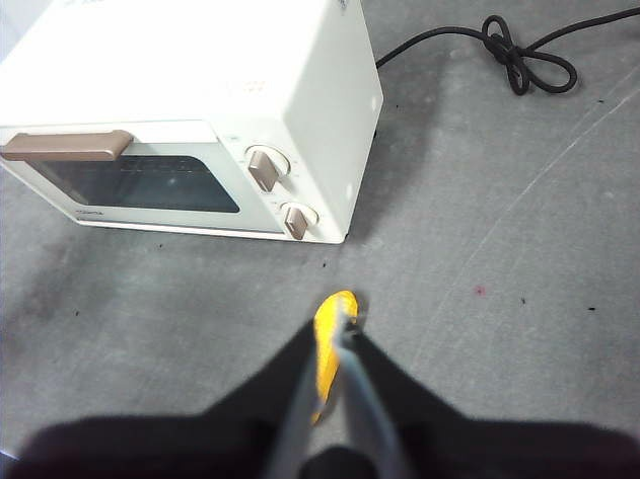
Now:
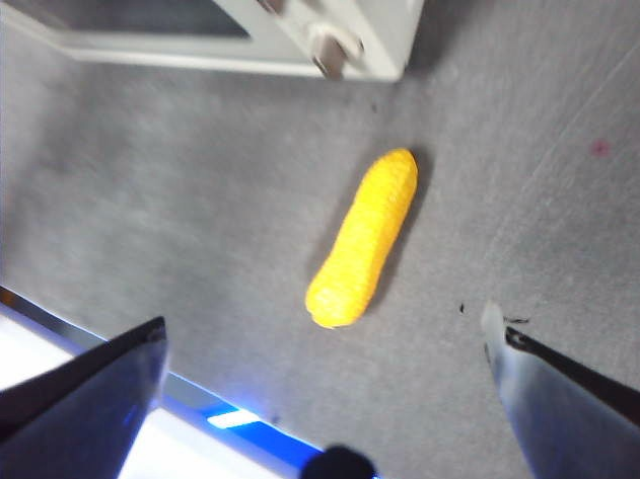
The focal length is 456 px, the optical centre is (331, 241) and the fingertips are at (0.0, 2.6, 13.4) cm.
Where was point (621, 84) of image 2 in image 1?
[487, 250]
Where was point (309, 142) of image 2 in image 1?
[275, 289]
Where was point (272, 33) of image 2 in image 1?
[256, 208]
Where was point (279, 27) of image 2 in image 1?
[262, 203]
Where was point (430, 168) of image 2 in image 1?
[366, 306]
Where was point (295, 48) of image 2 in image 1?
[272, 218]
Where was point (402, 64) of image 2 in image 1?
[344, 232]
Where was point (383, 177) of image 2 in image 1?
[331, 311]
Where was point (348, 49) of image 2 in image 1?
[309, 219]
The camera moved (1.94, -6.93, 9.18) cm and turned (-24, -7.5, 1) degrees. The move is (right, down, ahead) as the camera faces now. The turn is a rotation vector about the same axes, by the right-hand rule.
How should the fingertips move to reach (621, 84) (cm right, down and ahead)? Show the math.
Same point in image 1: (487, 250)
Lens distortion: small
With the camera's turn undone = (487, 250) rotated by (24, 7.5, -1) degrees = (574, 39)
Shift in x = 574 − 621 = -47 px
Pixels from centre = 574 − 331 = 243 px
Depth = (focal length × move right − pixels from centre × move ahead) ÷ shift = (456 × 1.94 − 243 × 9.18) ÷ (-47) = (884.64 − 2230.74) ÷ (-47) = -1346.1 ÷ (-47) = 28.6 cm
Right of the camera = (x − centre x) × depth ÷ focal length = (621 − 331) × 28.6 ÷ 456 = 18.2 cm
Down from the camera = (y − centre y) × depth ÷ focal length = (84 − 241) × 28.6 ÷ 456 = -9.8 cm
Offset = (right, down, depth) − fingertips = (18.2, -9.8, 28.6) − (0.0, 2.6, 13.4) = (18.2, -12.4, 15.2) cm
Between the fingers? no
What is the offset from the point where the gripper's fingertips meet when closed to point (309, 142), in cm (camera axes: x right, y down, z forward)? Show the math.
Same point in image 1: (275, 289)
Lens distortion: small
With the camera's turn undone = (275, 289) rotated by (24, 7.5, -1) degrees = (334, 94)
Shift in y = 94 − 142 = -48 px
Pixels from centre = 94 − 241 = -147 px
Depth = (focal length × move down − pixels from centre × move ahead) ÷ shift = (456 × (-6.93) − (-147) × 9.18) ÷ (-48) = (-3160.08 − (-1349.46)) ÷ (-48) = -1810.62 ÷ (-48) = 37.7 cm
Right of the camera = (x − centre x) × depth ÷ focal length = (309 − 331) × 37.7 ÷ 456 = -1.8 cm
Down from the camera = (y − centre y) × depth ÷ focal length = (142 − 241) × 37.7 ÷ 456 = -8.2 cm
Offset = (right, down, depth) − fingertips = (-1.8, -8.2, 37.7) − (0.0, 2.6, 13.4) = (-1.8, -10.8, 24.3) cm
Between the fingers? no
